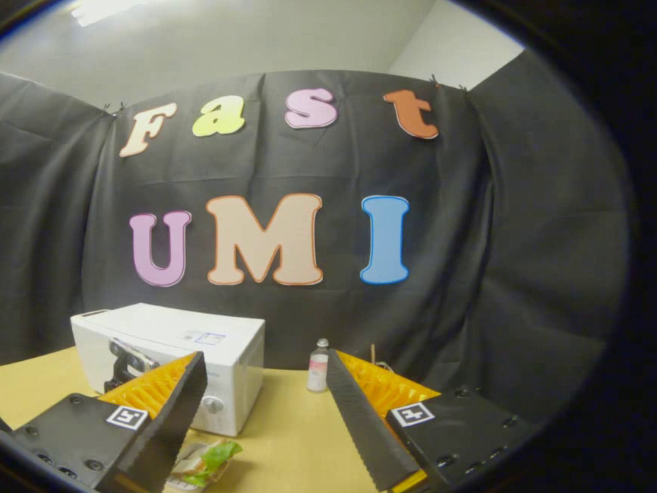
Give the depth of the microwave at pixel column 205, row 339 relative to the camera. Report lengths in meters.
About 0.408m.
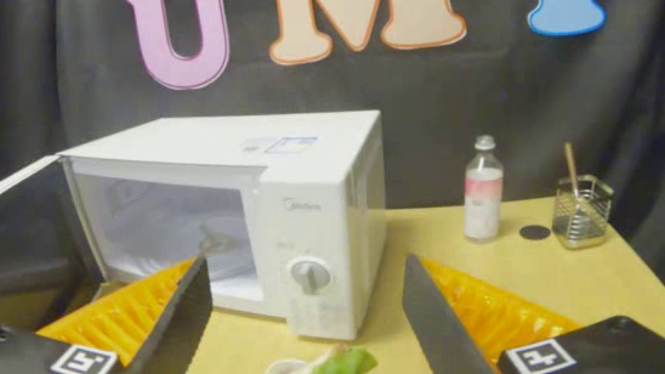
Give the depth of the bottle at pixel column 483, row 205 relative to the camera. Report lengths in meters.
About 0.576m.
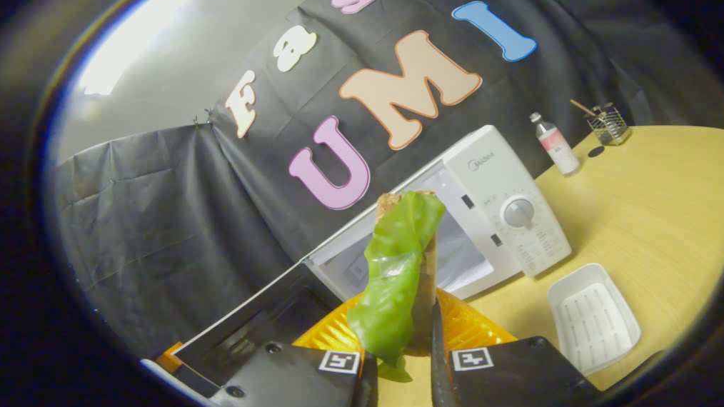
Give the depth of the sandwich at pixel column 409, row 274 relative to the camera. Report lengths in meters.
About 0.096m.
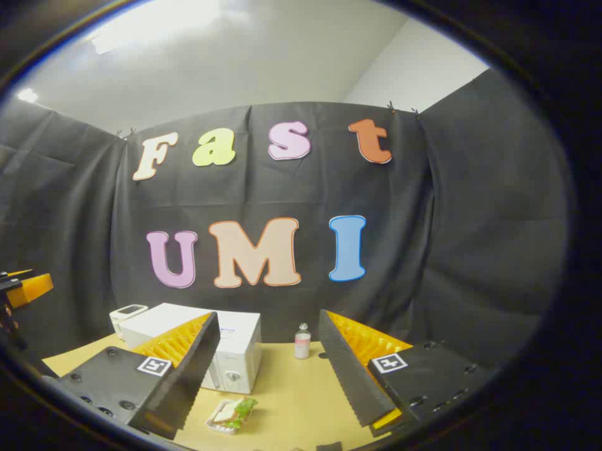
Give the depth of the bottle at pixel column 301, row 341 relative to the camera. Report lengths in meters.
About 0.634m.
